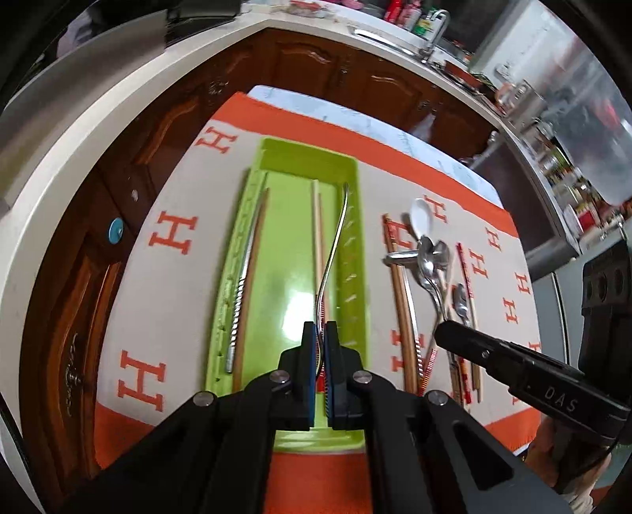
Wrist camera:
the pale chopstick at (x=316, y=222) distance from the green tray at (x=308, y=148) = 9.0 cm
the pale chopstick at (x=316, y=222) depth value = 27.0 cm
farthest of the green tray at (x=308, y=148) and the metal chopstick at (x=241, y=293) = The green tray
